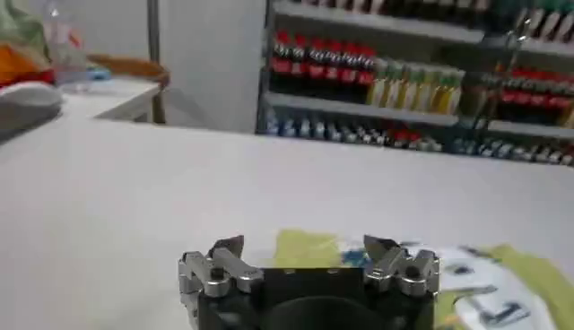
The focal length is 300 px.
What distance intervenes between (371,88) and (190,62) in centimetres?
107.2

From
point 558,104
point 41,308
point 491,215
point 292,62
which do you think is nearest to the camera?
point 41,308

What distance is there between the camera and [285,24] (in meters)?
1.465

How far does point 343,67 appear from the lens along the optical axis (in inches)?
49.31

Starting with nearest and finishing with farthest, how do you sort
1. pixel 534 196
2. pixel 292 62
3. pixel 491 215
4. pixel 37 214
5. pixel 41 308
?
pixel 41 308
pixel 37 214
pixel 491 215
pixel 534 196
pixel 292 62

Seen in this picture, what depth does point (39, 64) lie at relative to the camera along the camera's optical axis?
2.329 ft

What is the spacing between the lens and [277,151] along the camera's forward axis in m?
0.531

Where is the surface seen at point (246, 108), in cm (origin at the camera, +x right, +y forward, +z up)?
(-25.9, 184.2, 37.7)

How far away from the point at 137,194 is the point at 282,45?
40.78 inches

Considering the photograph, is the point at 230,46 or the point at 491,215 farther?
the point at 230,46

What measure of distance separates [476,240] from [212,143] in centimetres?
42.3

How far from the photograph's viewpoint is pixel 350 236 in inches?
13.05

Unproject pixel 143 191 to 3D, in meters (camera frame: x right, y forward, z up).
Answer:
(-0.177, 0.361, -0.028)

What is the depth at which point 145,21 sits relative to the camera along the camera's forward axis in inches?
64.63

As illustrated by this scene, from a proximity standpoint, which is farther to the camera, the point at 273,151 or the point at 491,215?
the point at 273,151

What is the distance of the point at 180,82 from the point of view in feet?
5.847

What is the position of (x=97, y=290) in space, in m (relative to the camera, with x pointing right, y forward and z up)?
(-0.148, 0.228, -0.095)

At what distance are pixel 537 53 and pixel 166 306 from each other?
2024 millimetres

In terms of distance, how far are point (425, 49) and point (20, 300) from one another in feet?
5.895

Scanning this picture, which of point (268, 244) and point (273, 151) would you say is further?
point (273, 151)

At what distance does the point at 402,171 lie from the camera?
1.709ft

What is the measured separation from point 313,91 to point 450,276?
1166 millimetres

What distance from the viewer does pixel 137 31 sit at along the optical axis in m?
1.664
